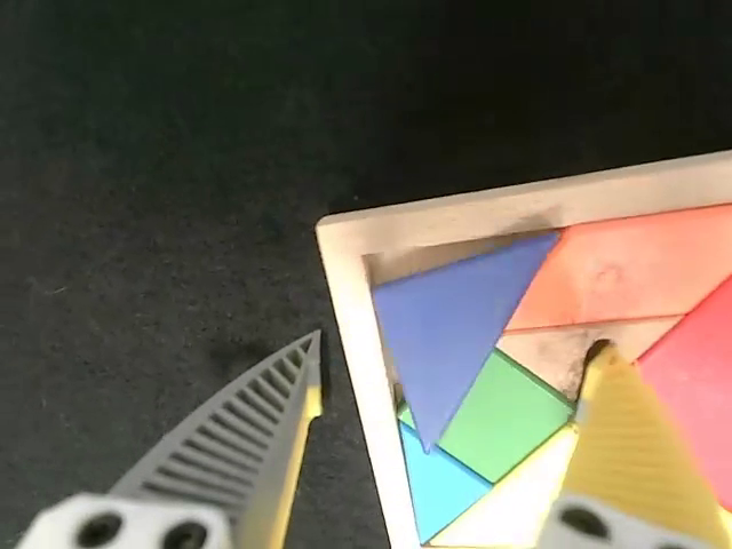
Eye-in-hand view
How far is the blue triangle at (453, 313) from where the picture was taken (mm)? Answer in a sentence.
The camera is 121 millimeters from the blue triangle at (453, 313).
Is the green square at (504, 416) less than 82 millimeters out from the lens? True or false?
False.
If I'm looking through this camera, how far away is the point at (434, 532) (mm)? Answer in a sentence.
The depth is 158 millimeters.
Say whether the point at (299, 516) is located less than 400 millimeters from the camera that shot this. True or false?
True.
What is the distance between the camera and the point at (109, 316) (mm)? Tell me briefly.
Roughly 152 millimeters.
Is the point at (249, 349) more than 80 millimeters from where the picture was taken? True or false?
True.
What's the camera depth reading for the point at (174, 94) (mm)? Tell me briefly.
Looks like 124 millimeters.
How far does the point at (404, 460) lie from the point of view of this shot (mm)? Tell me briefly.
Roughly 149 millimeters.
